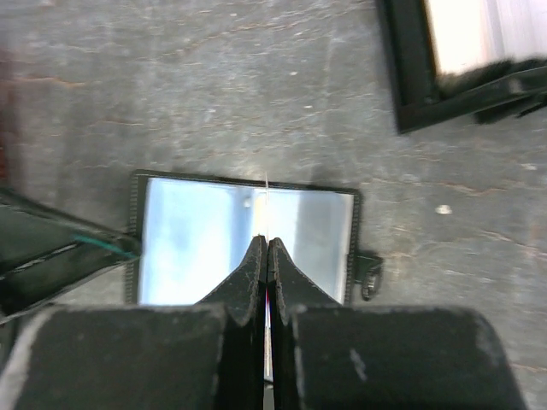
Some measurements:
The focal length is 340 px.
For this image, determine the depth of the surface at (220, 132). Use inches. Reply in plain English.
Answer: That's 9.7 inches.
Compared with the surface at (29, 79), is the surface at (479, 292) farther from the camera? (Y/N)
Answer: N.
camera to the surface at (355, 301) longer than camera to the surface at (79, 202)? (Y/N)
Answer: N.
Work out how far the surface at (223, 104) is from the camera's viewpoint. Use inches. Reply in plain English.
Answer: Estimated at 9.6 inches.
